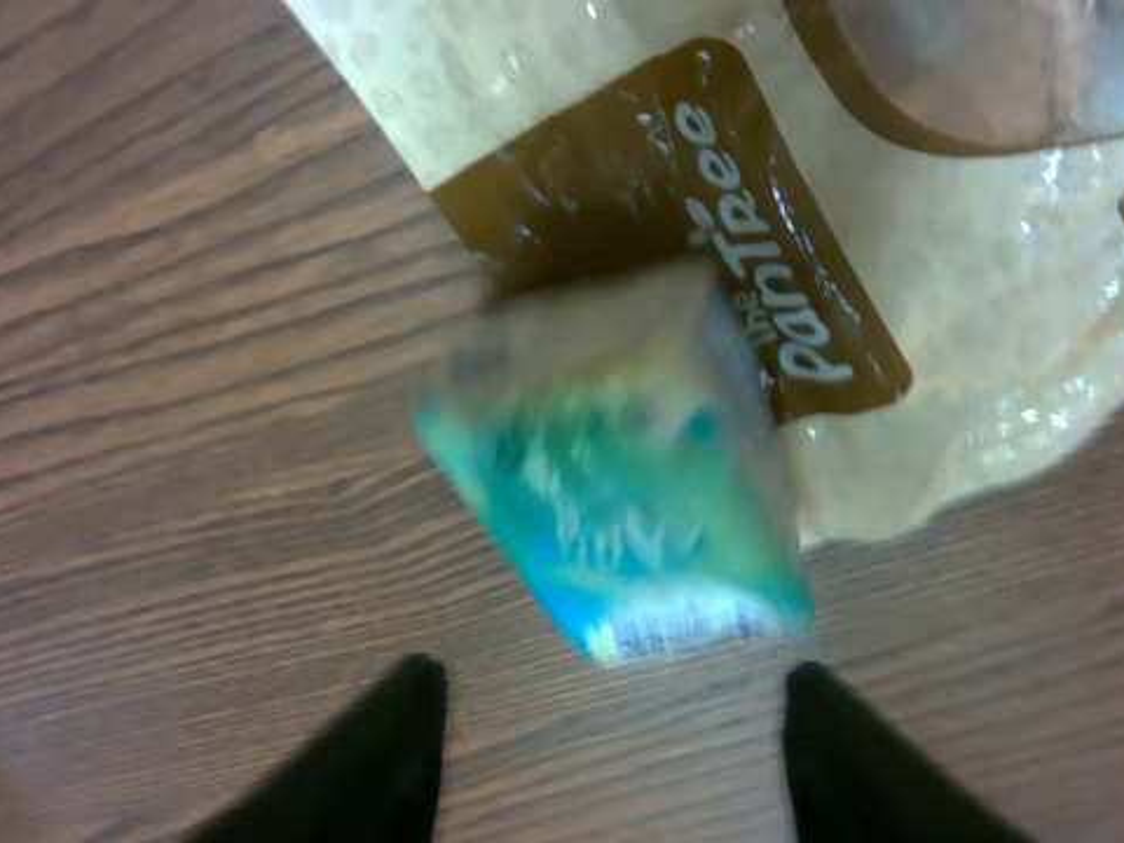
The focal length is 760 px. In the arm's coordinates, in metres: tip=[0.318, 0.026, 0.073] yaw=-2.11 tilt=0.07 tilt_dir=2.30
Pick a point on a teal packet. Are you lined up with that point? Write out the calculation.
Teal packet: at (593, 410)
Spot straight below the gripper: (624, 555)
Gap right in the image: about -0.005 m
Gap up in the image: about 0.022 m
Image right, in the arm's axes = (cos(yaw), sin(yaw)) = (cos(-2.11), sin(-2.11)) = (-0.513, -0.858)
Image up, in the arm's axes = (-sin(yaw), cos(yaw)) = (0.858, -0.513)
Move = gap right * image right + gap up * image up = -0.005 * (-0.513, -0.858) + 0.022 * (0.858, -0.513) = (0.021, -0.007) m
Target = tip + move = (0.318, 0.026) + (0.021, -0.007) = (0.339, 0.019) m
Distance to move = sqrt(0.021^2 + (-0.007)^2) = 0.022 m
Lined up (within 0.02 m)? 0.022 >= 0.02, so no
